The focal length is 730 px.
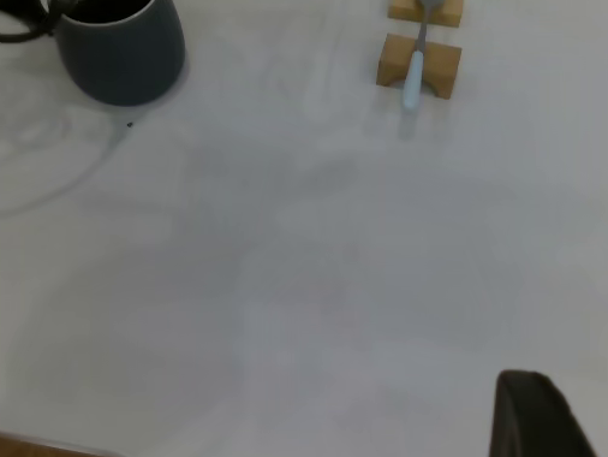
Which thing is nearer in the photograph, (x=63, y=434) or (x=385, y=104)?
(x=63, y=434)

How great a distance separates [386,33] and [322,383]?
0.990 feet

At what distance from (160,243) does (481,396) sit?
237mm

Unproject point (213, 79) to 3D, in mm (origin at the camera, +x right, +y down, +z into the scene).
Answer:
(-72, -119, 582)

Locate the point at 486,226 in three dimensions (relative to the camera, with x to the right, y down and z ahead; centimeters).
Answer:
(12.8, -0.1, 51.7)

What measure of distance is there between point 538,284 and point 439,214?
82 millimetres

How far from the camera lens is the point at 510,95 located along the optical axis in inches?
22.60

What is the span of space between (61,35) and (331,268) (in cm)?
25.1

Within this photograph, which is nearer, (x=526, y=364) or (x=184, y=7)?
(x=526, y=364)

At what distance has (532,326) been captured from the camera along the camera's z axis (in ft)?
1.577

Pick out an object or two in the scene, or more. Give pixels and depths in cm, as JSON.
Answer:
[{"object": "cup", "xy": [123, 41], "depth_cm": 51.2}, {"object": "spoon", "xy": [417, 61], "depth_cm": 53.7}]

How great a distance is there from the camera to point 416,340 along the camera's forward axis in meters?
0.476

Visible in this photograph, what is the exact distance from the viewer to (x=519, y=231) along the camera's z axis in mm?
515

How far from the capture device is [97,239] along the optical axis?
0.513 metres

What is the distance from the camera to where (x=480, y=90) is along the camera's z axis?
1.892 ft

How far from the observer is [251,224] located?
51.8 centimetres

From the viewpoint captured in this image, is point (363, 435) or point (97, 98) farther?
point (97, 98)

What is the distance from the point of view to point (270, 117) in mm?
564
